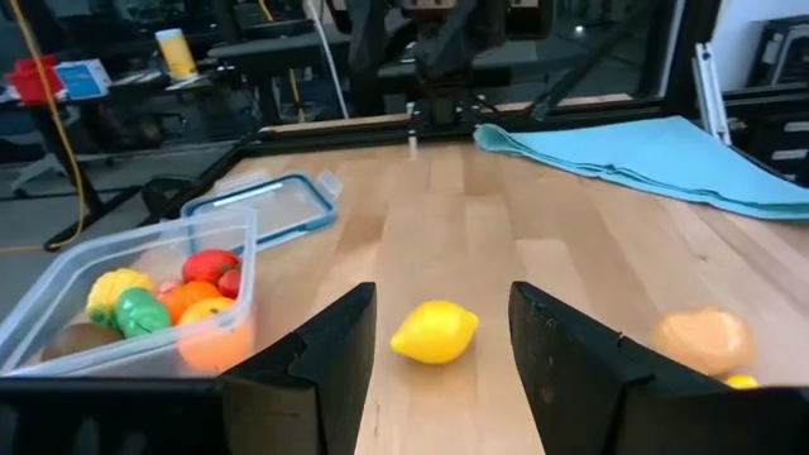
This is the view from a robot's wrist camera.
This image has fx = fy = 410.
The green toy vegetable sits 29.7 cm from the camera.
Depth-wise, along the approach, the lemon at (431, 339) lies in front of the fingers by 13.9 cm.
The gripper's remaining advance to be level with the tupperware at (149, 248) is 26.8 cm.
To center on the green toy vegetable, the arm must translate left.
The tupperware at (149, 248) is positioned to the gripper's left.
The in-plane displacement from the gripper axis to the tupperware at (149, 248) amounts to 26.2 cm to the left and 9.4 cm down.
